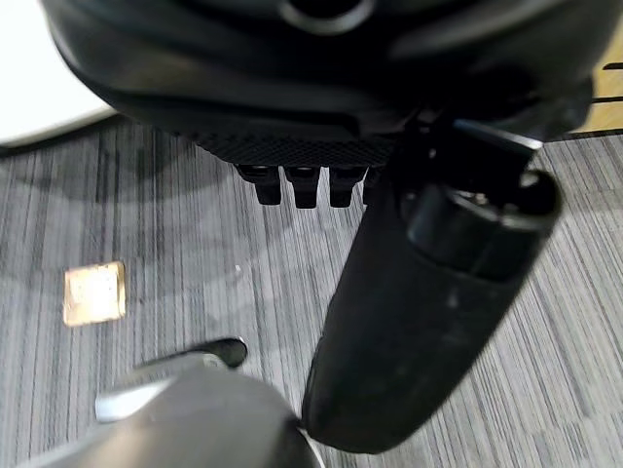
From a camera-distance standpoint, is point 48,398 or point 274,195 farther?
point 48,398

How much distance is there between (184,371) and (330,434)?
1.72 inches

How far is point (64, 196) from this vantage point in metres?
0.69

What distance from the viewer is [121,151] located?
722mm

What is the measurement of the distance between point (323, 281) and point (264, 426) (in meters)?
0.56

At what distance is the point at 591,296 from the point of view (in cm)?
63.7

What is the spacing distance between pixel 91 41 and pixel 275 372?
0.61 metres

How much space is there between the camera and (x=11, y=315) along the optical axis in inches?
24.15

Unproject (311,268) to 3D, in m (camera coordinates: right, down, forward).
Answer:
(-0.033, 0.047, 0.646)

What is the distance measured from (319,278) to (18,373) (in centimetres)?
63.9

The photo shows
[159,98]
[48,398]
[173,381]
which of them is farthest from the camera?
[48,398]

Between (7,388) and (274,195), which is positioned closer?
(274,195)

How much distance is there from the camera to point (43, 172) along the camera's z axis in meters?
0.71

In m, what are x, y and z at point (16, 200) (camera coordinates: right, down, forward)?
(-0.737, -0.111, 0.686)

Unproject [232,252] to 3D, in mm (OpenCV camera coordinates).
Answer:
(-211, 11, 655)

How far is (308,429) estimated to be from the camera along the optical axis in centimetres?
8.7

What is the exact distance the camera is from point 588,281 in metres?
0.65

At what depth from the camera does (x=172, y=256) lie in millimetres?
650

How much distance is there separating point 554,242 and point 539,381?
0.30 m

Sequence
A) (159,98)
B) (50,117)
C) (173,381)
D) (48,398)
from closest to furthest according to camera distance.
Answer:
(159,98)
(173,381)
(50,117)
(48,398)

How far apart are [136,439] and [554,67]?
0.12 meters

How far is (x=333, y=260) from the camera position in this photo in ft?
2.14
